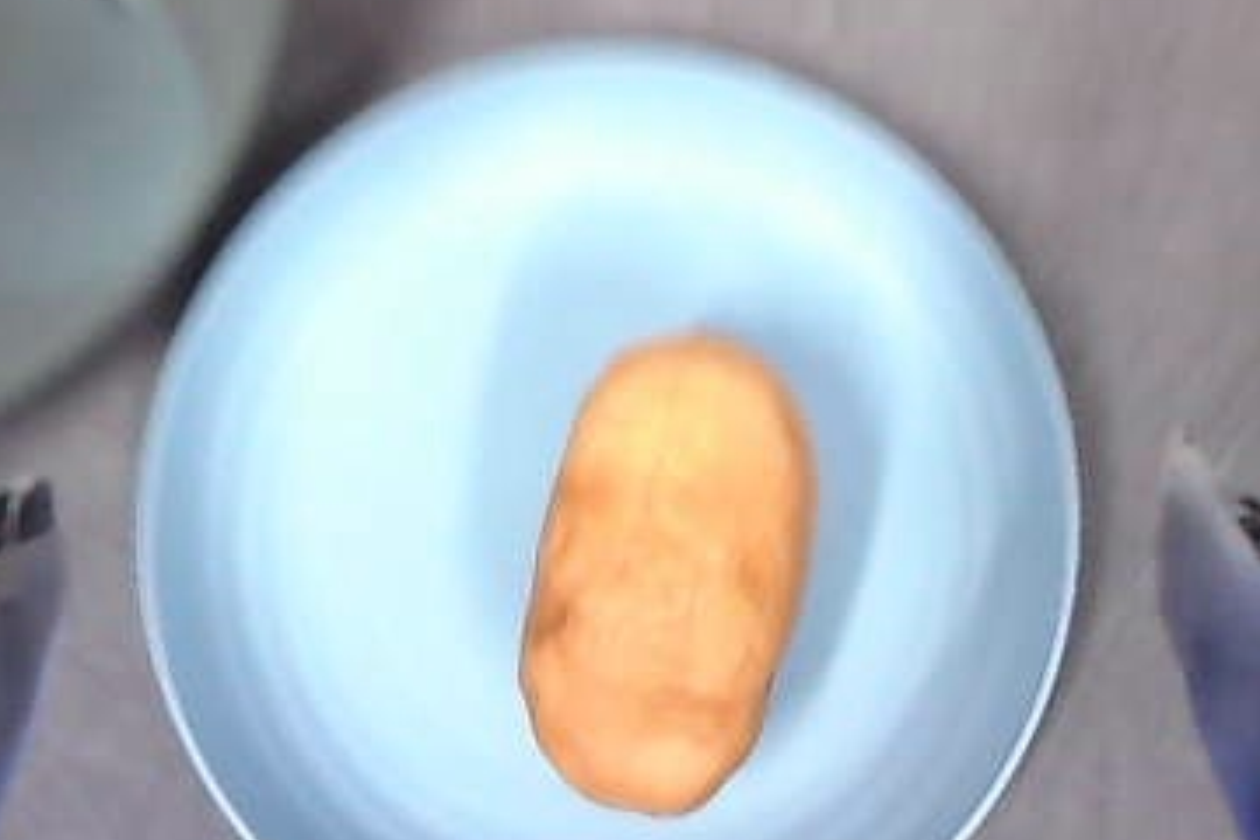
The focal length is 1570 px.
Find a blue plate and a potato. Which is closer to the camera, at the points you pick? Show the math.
Blue plate: at (397, 337), depth ~ 36.7 cm
Potato: at (677, 540), depth ~ 29.7 cm
Compare the depths: 29.7 < 36.7
Answer: potato
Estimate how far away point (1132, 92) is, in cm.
37.9
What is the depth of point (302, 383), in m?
0.365
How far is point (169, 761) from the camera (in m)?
0.096
